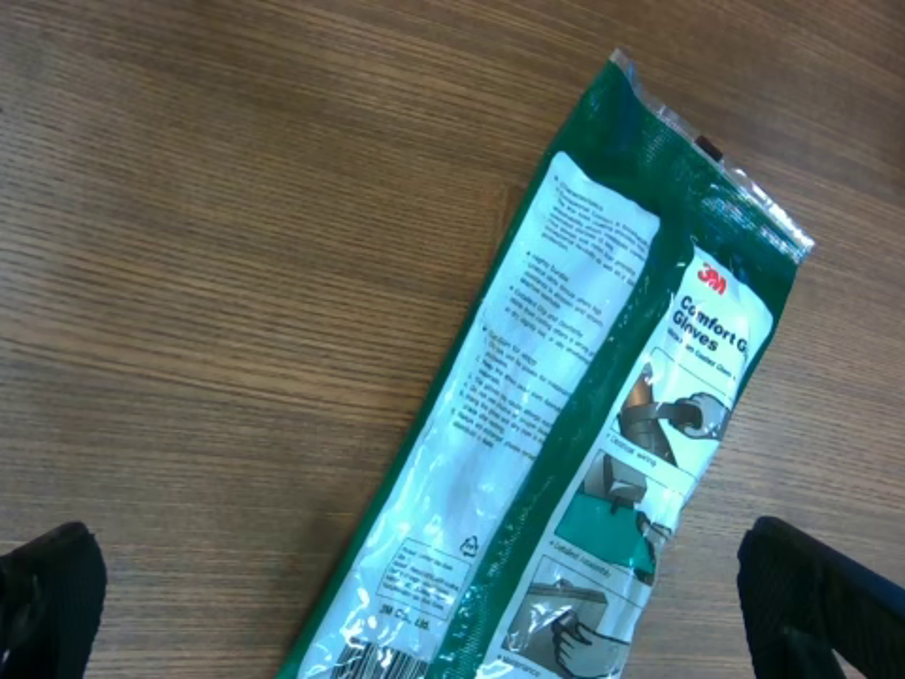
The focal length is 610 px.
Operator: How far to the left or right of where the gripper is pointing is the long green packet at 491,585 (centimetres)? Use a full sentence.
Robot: The arm's lateral step to align the jaws with the long green packet at 491,585 is 2.6 centimetres right.
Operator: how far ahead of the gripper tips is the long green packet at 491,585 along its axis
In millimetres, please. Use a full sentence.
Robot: The approach depth from the fingertips to the long green packet at 491,585 is about 93 millimetres.
